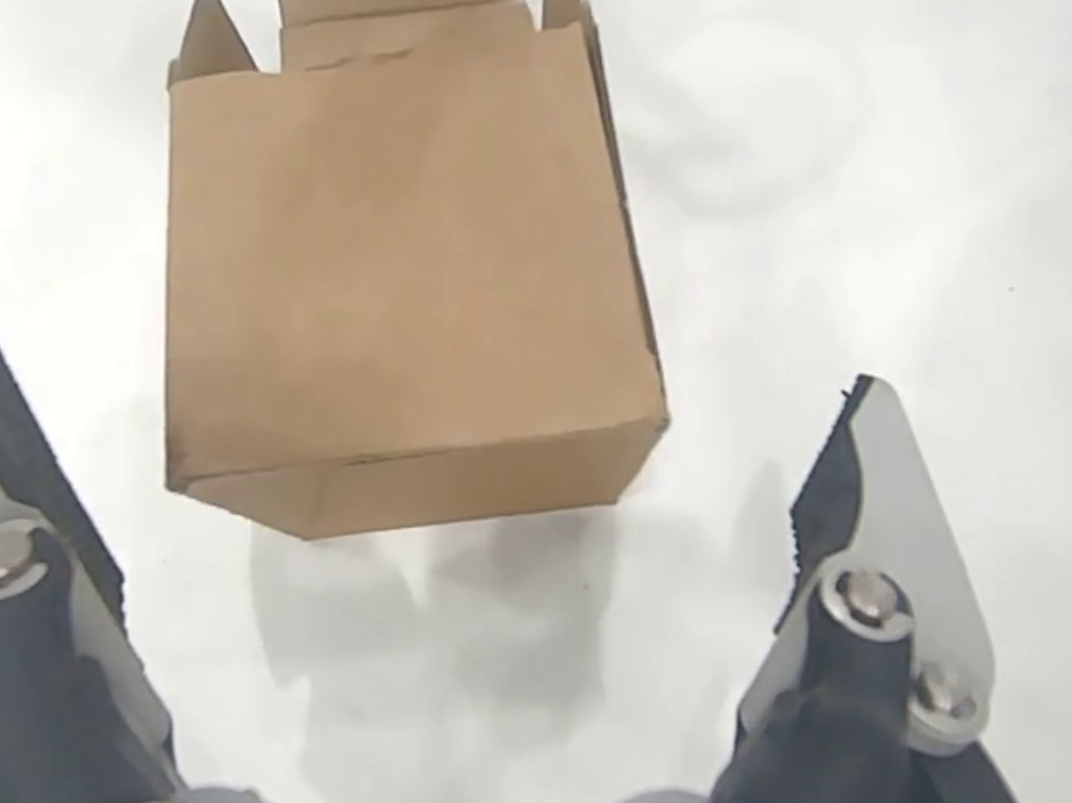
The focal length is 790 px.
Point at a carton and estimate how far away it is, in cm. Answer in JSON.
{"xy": [407, 285], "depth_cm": 13.2}
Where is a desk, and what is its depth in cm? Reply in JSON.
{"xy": [1005, 41], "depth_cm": 23.1}
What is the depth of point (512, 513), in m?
0.192
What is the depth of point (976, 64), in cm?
22.9
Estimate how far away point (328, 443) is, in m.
0.124
